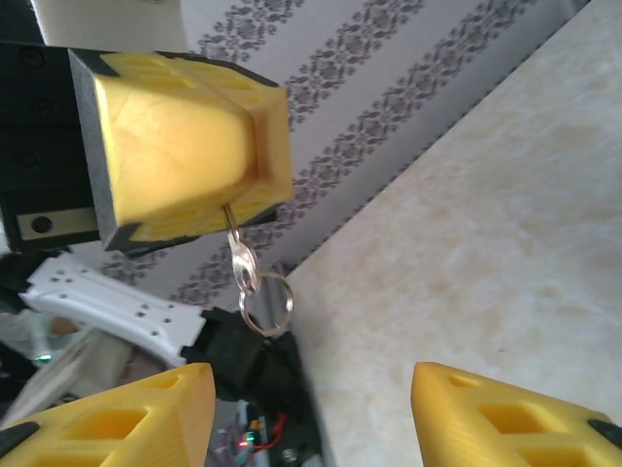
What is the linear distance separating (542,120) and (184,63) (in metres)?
0.532

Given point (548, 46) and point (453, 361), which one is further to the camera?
point (548, 46)

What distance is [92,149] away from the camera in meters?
0.101

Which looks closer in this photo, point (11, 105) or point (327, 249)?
point (11, 105)

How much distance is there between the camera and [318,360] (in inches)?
19.57

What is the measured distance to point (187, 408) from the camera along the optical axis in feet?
0.244

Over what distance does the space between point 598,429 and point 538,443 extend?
12 mm

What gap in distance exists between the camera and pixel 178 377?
0.082 metres

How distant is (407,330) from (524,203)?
19.6cm

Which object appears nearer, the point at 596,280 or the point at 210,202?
the point at 210,202

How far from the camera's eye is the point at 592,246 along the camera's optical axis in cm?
34.4

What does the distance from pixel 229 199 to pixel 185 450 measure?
0.054 metres

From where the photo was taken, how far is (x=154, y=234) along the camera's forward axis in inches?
4.28

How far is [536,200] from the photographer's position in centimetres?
42.3

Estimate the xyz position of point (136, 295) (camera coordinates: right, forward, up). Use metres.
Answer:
(-0.198, 0.432, -0.065)

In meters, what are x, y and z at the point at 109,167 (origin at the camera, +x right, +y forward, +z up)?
(-0.047, 0.088, 0.016)

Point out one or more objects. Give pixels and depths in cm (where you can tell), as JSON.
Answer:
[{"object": "wire ring", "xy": [267, 303]}, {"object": "key", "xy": [240, 261], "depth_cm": 9.6}]

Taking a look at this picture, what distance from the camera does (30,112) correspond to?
0.388 feet
